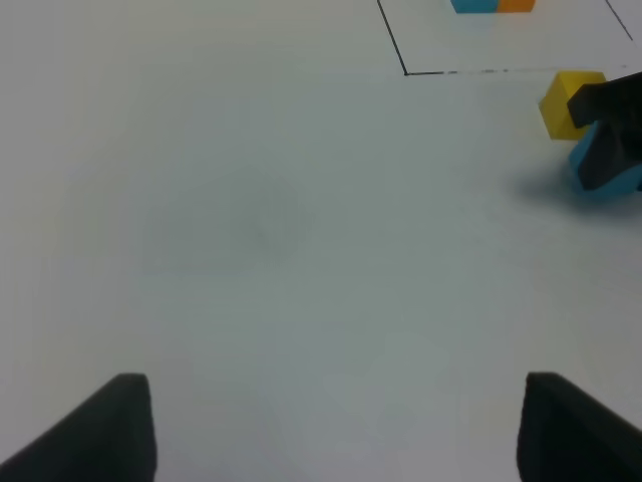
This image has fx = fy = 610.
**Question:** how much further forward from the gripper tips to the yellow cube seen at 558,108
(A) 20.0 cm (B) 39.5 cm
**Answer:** B

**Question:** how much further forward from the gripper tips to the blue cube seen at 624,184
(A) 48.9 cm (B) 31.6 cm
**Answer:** B

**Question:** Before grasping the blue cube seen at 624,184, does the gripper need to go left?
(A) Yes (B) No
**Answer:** B

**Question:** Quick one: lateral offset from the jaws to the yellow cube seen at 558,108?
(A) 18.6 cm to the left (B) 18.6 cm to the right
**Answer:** B

